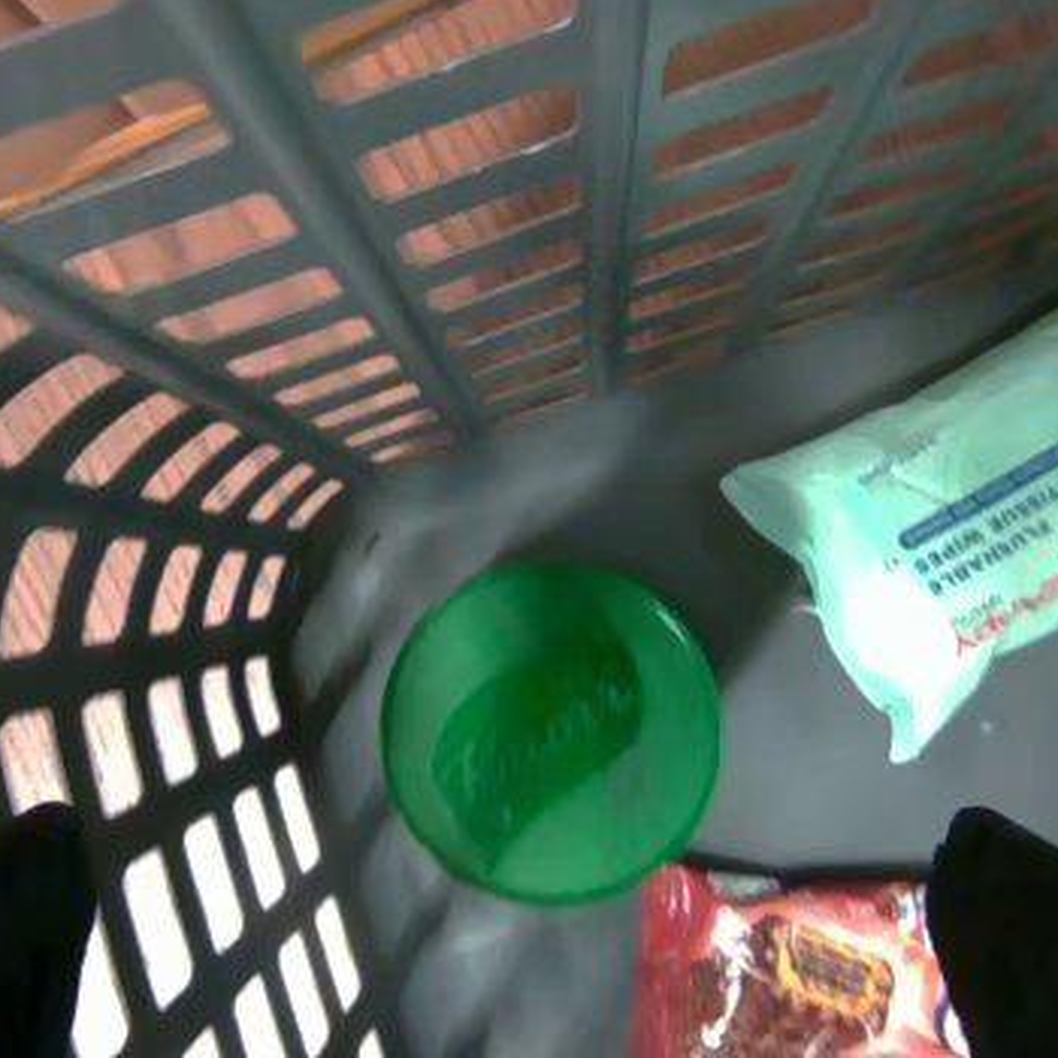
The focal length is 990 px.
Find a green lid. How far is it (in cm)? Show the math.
Pixel: (551, 684)
Edges: (550, 563), (550, 902)
Span in pixels = 902 - 563 = 339 px
True span ~ 6.2 cm
Depth = focal length * true span / span in pixels = 990 * 6.2 / 339 = 18.1 cm
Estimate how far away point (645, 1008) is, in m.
0.26
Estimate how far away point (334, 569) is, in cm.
26.5
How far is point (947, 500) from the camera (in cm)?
23.6
